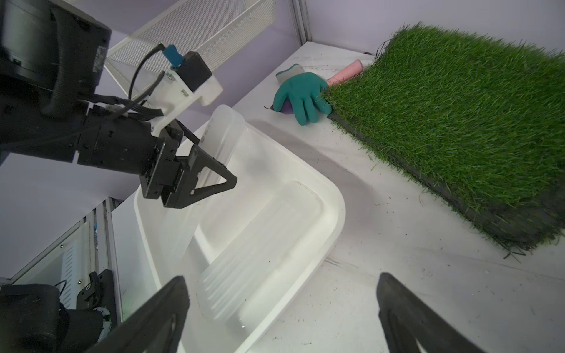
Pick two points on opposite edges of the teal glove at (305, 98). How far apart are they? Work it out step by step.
True size: about 11.2 cm
Opposite edges: (295, 117), (318, 75)
Size in the image = sqrt((318 - 295)^2 + (117 - 75)^2) = 48 px
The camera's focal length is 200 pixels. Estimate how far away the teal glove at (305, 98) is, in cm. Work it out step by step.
Depth = focal length * true size / size in the image = 200 * 11.2 / 48 = 46.7 cm
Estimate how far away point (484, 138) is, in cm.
26.7
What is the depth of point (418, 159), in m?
0.29
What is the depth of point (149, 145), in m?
0.20
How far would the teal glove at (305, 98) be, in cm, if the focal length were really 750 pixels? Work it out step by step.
Depth = focal length * true size / size in the image = 750 * 11.2 / 48 = 175.0 cm
